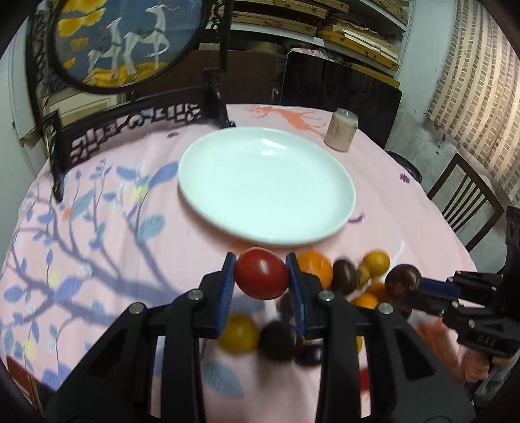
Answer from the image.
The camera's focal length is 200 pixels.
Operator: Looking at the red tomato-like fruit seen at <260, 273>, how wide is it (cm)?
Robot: Approx. 3.2 centimetres
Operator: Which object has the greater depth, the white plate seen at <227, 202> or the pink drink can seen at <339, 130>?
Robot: The pink drink can
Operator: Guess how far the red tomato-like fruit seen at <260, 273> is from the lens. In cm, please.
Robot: Approx. 9.9 centimetres
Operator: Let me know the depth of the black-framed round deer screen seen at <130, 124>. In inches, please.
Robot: Approx. 12.0 inches
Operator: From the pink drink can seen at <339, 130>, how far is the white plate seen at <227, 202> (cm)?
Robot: Approx. 30.7 centimetres
